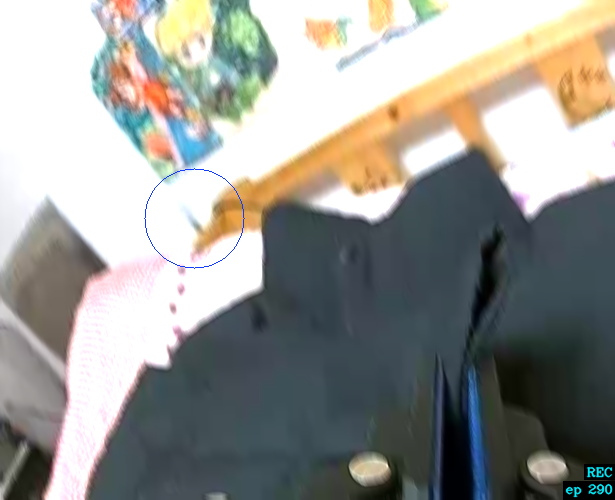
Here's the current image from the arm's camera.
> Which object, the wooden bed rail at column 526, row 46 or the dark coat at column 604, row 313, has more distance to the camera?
The more distant is the wooden bed rail.
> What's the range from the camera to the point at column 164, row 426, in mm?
It's about 406mm away.
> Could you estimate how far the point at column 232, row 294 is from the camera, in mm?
Somewhere near 532mm.
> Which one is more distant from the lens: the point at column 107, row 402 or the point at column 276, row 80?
My answer is the point at column 276, row 80.
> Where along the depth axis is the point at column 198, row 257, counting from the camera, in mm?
About 600mm.
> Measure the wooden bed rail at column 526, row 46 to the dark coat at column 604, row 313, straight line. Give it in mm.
~659mm
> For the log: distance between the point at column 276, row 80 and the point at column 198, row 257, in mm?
The distance is about 507mm.
